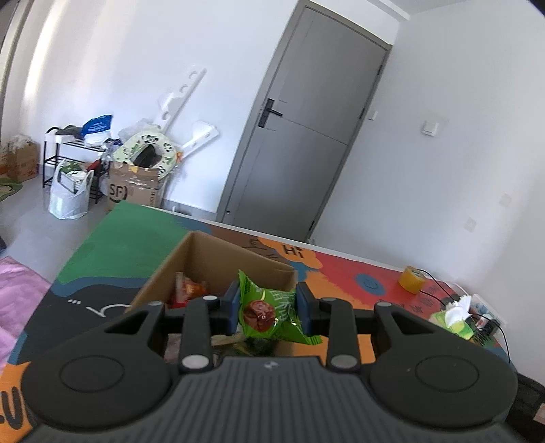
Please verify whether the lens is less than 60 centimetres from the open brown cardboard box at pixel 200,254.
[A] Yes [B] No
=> [A]
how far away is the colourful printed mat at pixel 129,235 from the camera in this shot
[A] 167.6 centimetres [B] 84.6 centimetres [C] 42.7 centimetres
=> [C]
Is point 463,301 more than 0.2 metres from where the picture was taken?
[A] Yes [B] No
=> [A]
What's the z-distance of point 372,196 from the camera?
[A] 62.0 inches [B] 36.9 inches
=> [A]
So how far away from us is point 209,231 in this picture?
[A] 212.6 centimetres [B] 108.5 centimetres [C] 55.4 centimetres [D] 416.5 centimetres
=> [C]
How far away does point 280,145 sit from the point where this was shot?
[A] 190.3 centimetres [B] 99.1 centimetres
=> [A]
